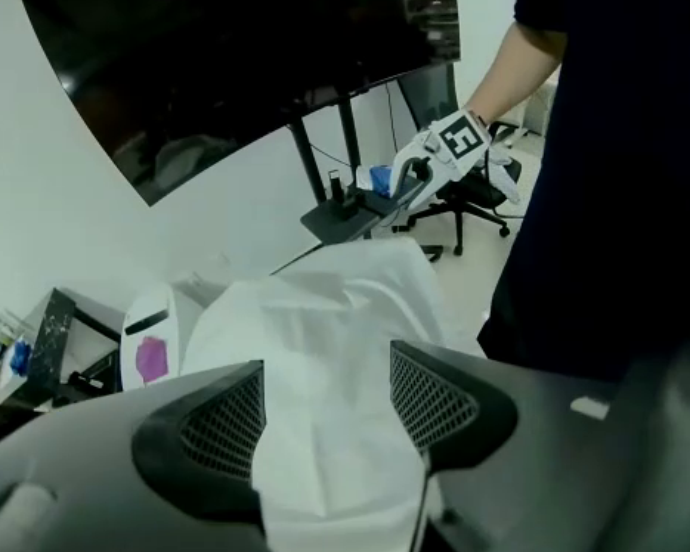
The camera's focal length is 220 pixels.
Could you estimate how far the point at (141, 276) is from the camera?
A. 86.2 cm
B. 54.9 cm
A
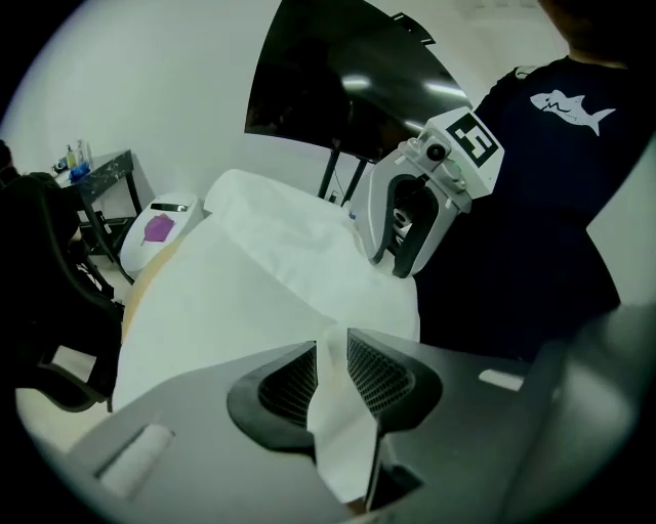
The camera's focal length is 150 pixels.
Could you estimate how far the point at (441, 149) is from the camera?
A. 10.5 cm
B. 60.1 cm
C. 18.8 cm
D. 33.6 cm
A
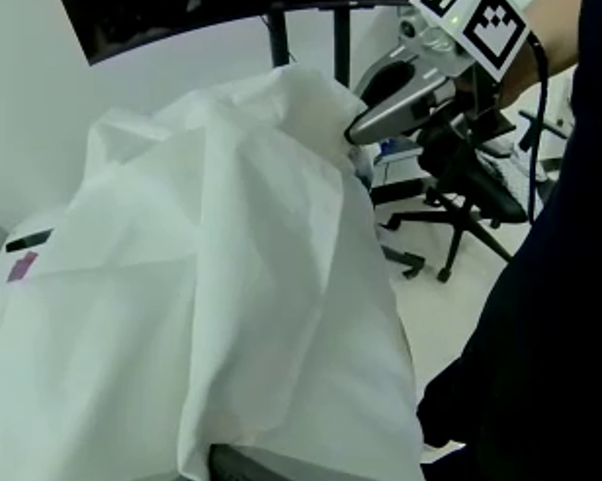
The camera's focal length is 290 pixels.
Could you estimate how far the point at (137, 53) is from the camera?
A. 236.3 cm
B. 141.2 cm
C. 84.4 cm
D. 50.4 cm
C
